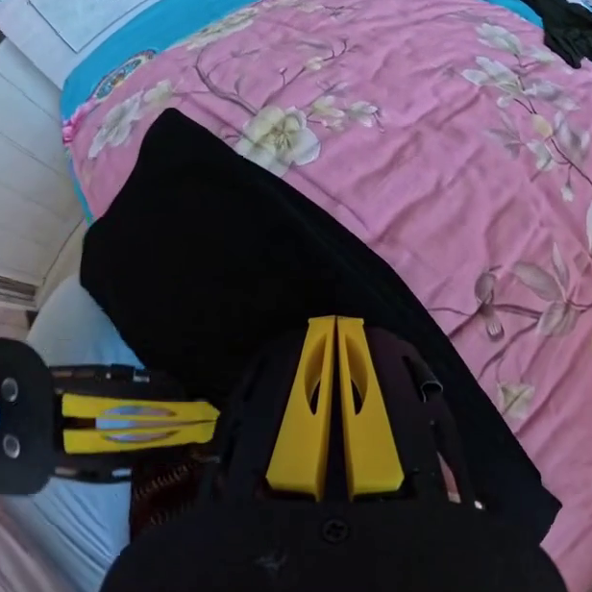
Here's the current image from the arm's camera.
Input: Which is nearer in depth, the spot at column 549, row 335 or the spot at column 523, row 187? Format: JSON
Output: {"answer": "spot at column 549, row 335"}
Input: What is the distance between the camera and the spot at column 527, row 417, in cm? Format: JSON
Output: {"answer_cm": 16.7}
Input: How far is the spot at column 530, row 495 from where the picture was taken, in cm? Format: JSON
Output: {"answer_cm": 14.1}
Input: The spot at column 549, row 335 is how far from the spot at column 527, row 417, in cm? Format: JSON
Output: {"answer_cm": 8.1}
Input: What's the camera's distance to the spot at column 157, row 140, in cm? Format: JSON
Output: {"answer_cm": 30.3}
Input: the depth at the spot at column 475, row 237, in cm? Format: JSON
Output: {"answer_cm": 21.2}
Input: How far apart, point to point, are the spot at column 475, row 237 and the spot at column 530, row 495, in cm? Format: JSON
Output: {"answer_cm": 26.1}
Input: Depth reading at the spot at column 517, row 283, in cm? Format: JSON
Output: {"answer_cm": 19.4}
